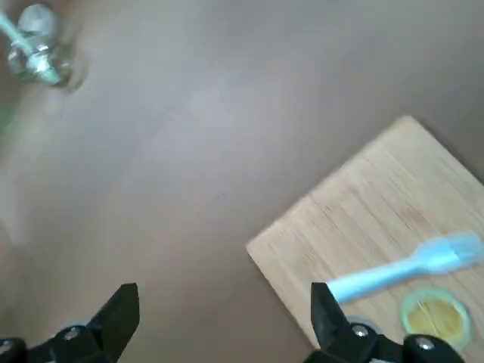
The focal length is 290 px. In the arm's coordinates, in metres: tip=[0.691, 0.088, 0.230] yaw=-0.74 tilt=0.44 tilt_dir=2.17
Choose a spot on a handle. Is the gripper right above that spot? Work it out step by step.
Handle: pixel (346, 287)
Where the gripper would land: (310, 225)
Error right in the image ≈ 0.042 m
Error up in the image ≈ -0.068 m
Image right, in the arm's axes = (cos(yaw), sin(yaw)) = (cos(-0.74), sin(-0.74)) = (0.738, -0.674)
Image up, in the arm's axes = (-sin(yaw), cos(yaw)) = (0.674, 0.738)
Move = error right × image right + error up × image up = 0.042 × (0.738, -0.674) + (-0.068) × (0.674, 0.738) = (-0.015, -0.078) m
New position = tip + move = (0.691, 0.088) + (-0.015, -0.078) = (0.676, 0.010) m
Length of the move = √((-0.015)² + (-0.078)²) = 0.079 m
Lined up (within 0.02 m)? 0.079 ≥ 0.02, so no
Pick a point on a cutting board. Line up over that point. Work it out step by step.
Cutting board: pixel (402, 193)
Where the gripper would land: (310, 225)
Error right in the image ≈ 0.097 m
Error up in the image ≈ 0.040 m
Image right, in the arm's axes = (cos(yaw), sin(yaw)) = (cos(-0.74), sin(-0.74)) = (0.738, -0.674)
Image up, in the arm's axes = (-sin(yaw), cos(yaw)) = (0.674, 0.738)
Move = error right × image right + error up × image up = 0.097 × (0.738, -0.674) + 0.040 × (0.674, 0.738) = (0.099, -0.036) m
New position = tip + move = (0.691, 0.088) + (0.099, -0.036) = (0.790, 0.052) m
Length of the move = √(0.099² + (-0.036)²) = 0.105 m
Lined up before the move (within 0.02 m)? 0.105 ≥ 0.02, so no
